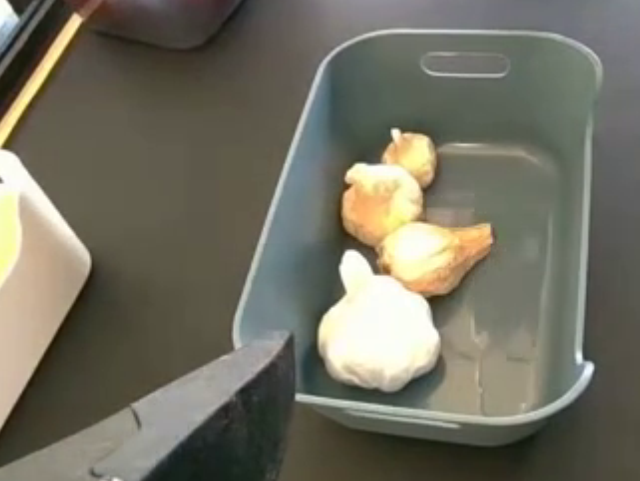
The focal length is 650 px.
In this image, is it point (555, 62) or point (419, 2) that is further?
point (419, 2)

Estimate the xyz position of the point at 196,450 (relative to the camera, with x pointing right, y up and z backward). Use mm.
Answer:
(-14, -24, -75)

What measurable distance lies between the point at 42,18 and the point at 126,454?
0.553 metres

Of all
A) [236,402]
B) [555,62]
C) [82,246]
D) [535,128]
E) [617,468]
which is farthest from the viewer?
[82,246]

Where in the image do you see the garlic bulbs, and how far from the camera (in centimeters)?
(379, 336), 29.8 centimeters

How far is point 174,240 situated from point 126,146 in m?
0.094

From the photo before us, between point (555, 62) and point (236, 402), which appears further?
point (555, 62)

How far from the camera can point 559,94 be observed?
0.332 m

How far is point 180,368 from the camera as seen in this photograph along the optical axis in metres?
0.363

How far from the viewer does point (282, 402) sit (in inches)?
4.11

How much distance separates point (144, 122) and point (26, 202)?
140mm

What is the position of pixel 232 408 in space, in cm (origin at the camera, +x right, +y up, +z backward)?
(-1.1, -2.1, -8.4)

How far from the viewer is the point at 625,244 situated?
0.332 meters

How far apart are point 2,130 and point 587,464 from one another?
17.85 inches

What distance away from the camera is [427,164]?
1.207 ft

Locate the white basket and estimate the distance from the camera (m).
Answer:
[34,262], 0.365 m

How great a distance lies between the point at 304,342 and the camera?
1.049 ft

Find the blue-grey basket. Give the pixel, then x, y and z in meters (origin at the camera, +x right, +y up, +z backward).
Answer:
[549, 192], at (0.131, 0.027, -0.355)

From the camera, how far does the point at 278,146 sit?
43.3 cm

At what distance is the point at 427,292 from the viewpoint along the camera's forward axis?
0.322 metres
